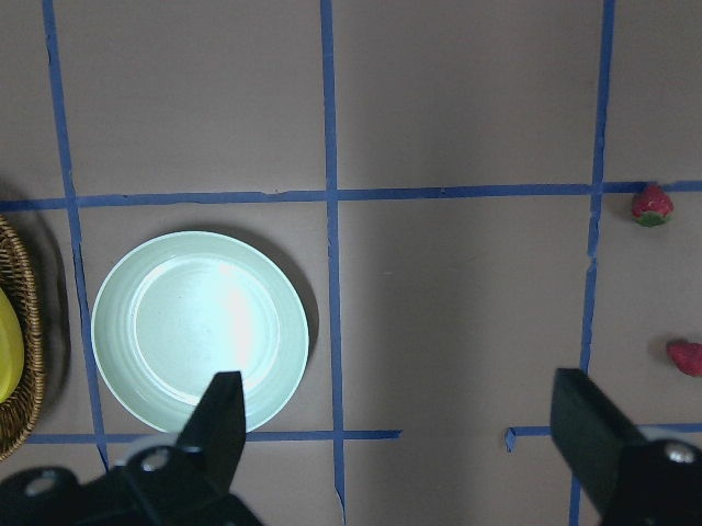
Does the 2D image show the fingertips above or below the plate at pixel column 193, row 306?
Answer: Below
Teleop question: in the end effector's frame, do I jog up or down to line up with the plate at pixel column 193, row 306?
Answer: Down
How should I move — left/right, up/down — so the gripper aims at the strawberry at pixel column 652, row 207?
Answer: 9.1in to the right and 1.0in up
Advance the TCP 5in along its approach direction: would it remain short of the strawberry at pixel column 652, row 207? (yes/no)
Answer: Yes
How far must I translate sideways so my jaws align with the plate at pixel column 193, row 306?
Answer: 6.8in to the left
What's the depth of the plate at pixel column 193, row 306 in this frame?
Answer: 18.9in
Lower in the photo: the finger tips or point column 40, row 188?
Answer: The finger tips
